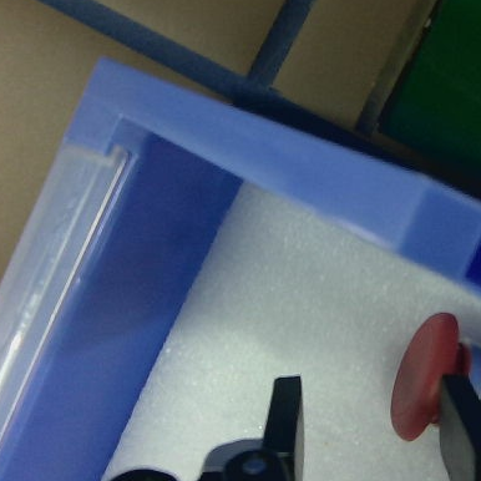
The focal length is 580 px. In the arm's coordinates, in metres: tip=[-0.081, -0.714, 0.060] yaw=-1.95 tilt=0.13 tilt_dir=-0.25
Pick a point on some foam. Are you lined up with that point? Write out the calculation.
Foam: at (293, 297)
Spot straight below the gripper: (365, 378)
Error right in the image ~ -0.024 m
Error up in the image ~ 0.027 m
Image right, in the arm's axes = (cos(yaw), sin(yaw)) = (cos(-1.95), sin(-1.95)) = (-0.370, -0.929)
Image up, in the arm's axes = (-sin(yaw), cos(yaw)) = (0.929, -0.370)
Move = error right * image right + error up * image up = -0.024 * (-0.370, -0.929) + 0.027 * (0.929, -0.370) = (0.034, 0.012) m
Goal = tip + move = (-0.081, -0.714) + (0.034, 0.012) = (-0.047, -0.702) m
Distance to move = sqrt(0.034**2 + 0.012**2) = 0.036 m
Lined up (within 0.02 m)? 0.036 >= 0.02, so no
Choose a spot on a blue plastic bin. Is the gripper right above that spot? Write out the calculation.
Blue plastic bin: at (155, 160)
Spot straight below the gripper: (365, 378)
Error right in the image ~ -0.059 m
Error up in the image ~ 0.071 m
Image right, in the arm's axes = (cos(yaw), sin(yaw)) = (cos(-1.95), sin(-1.95)) = (-0.370, -0.929)
Image up, in the arm's axes = (-sin(yaw), cos(yaw)) = (0.929, -0.370)
Move = error right * image right + error up * image up = -0.059 * (-0.370, -0.929) + 0.071 * (0.929, -0.370) = (0.088, 0.029) m
Goal = tip + move = (-0.081, -0.714) + (0.088, 0.029) = (0.007, -0.685) m
Distance to move = sqrt(0.088**2 + 0.029**2) = 0.093 m
Lined up (within 0.02 m)? 0.093 >= 0.02, so no
